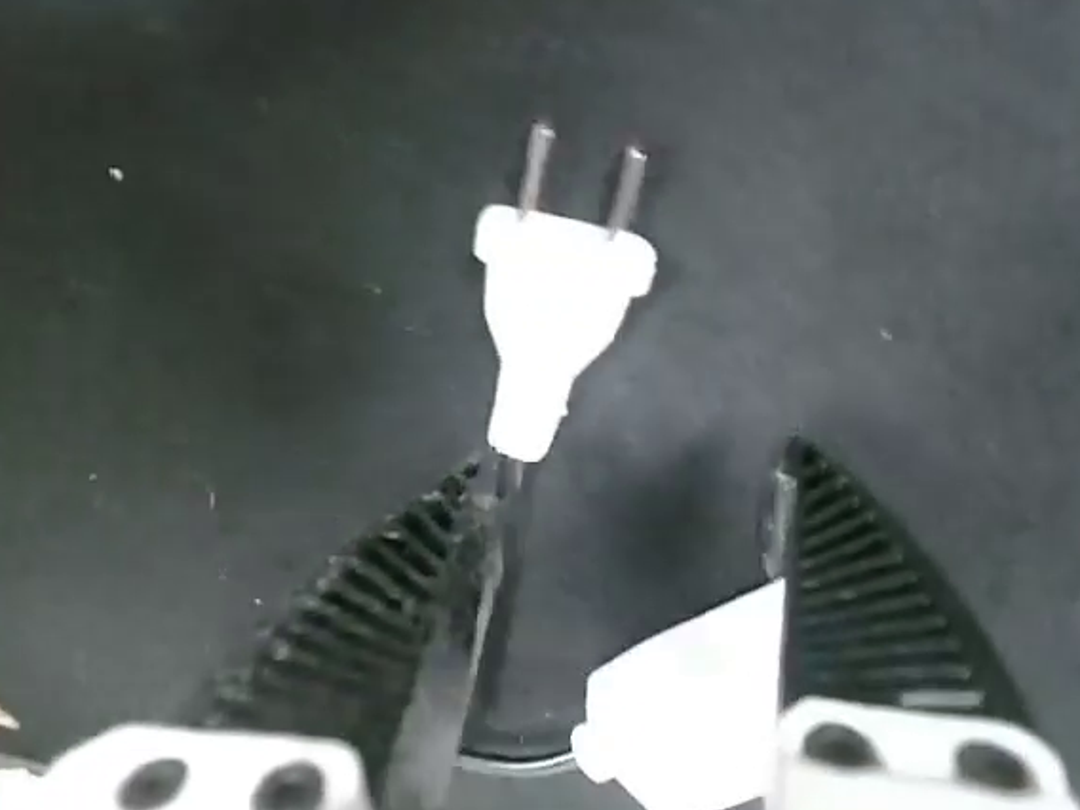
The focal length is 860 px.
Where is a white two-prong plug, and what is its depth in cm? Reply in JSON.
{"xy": [565, 276], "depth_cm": 13.1}
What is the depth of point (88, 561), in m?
0.166
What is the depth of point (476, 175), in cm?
12.7
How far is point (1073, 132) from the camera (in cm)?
12.1
